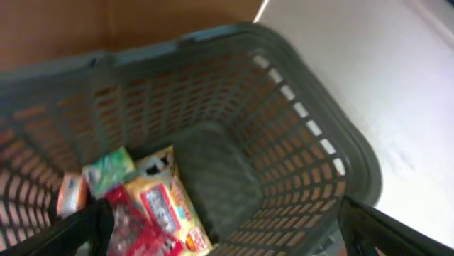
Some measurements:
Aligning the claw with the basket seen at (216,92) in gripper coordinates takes 0.021m to the left and 0.063m down.
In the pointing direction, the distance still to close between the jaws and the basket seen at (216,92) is 0.363m.
